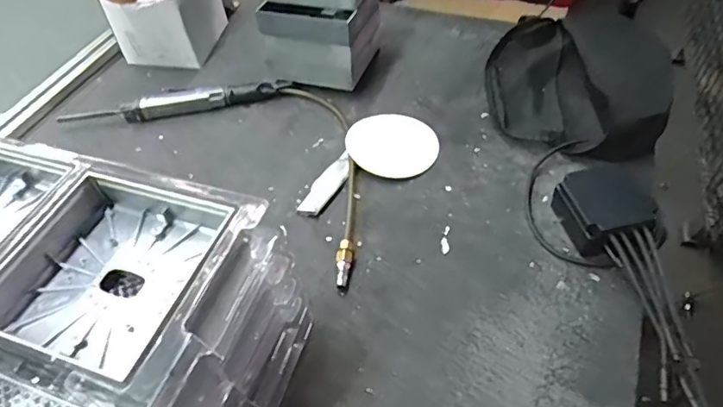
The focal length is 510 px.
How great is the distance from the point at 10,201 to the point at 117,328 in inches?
7.22

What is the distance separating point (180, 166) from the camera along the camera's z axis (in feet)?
2.260

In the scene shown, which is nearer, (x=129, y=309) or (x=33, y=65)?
(x=129, y=309)

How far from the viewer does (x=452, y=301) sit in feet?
1.717

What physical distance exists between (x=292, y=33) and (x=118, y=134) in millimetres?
288

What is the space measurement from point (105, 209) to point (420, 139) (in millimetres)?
399

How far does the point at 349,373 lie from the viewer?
1.575ft

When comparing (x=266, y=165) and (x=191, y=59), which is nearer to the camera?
(x=266, y=165)

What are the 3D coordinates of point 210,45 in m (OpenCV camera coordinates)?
(-0.255, -0.267, 0.854)

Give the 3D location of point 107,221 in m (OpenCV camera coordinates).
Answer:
(-0.206, 0.014, 0.411)

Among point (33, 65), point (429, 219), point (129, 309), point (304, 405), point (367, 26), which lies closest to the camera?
point (129, 309)

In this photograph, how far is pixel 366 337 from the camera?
502 millimetres

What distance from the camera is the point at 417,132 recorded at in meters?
0.685

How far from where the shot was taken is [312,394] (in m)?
0.470

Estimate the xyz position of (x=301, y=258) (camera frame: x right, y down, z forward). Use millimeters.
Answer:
(-68, 62, 570)

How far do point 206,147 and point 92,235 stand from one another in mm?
320

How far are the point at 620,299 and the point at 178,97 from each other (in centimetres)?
62.6

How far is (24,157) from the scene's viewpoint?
424 mm

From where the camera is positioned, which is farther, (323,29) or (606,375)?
(323,29)

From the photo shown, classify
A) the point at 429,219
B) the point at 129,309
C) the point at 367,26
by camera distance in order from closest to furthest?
1. the point at 129,309
2. the point at 429,219
3. the point at 367,26

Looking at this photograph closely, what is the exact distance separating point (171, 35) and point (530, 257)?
1.986 feet

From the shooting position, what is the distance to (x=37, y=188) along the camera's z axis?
0.444 metres

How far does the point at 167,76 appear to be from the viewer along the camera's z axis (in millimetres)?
827
